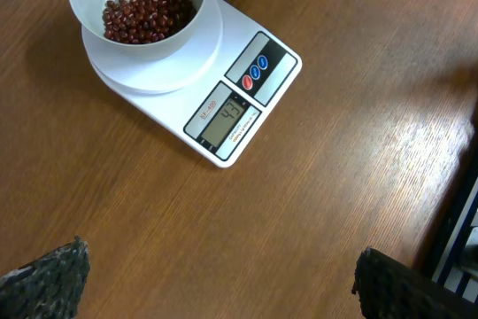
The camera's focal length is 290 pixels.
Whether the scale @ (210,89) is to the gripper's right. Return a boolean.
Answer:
false
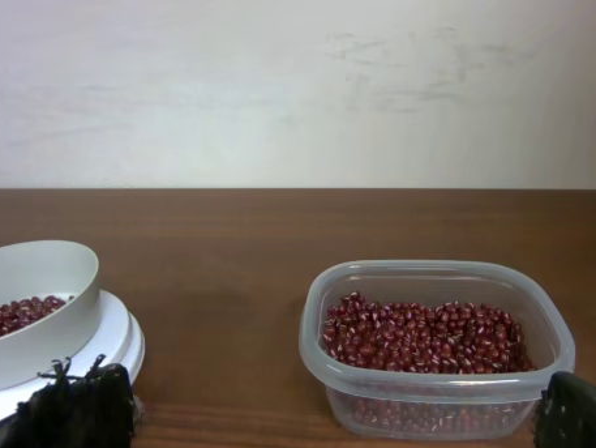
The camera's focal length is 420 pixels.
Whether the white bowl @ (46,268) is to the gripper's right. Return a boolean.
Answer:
false
